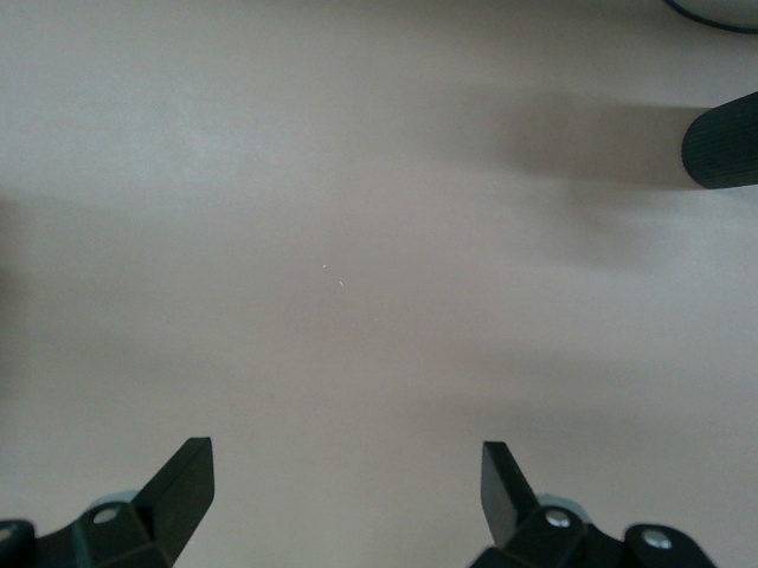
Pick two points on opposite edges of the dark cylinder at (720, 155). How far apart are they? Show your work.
Real size ≈ 8.7 cm
Edges: (720, 107), (720, 187)
Size in the image = 187 - 107 = 80 px
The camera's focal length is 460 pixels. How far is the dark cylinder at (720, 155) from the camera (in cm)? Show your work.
Distance = focal length × real size / size in the image = 460 × 8.7 / 80 = 50.0 cm
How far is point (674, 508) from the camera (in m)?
0.60
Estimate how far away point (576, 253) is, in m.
0.56
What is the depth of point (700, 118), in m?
0.52
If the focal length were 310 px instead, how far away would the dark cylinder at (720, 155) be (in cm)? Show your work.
Distance = focal length × real size / size in the image = 310 × 8.7 / 80 = 33.7 cm
